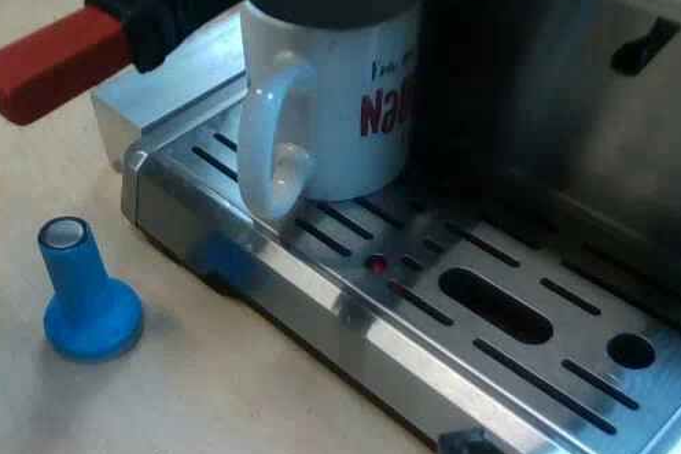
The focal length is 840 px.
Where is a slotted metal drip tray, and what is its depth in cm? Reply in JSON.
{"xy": [479, 292], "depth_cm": 38.1}
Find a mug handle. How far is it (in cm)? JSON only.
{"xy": [268, 177], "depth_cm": 35.8}
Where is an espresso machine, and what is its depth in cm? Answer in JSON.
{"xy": [515, 292], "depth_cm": 37.3}
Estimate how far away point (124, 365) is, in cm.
43.0
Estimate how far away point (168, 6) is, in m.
0.277
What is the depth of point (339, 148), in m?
0.389
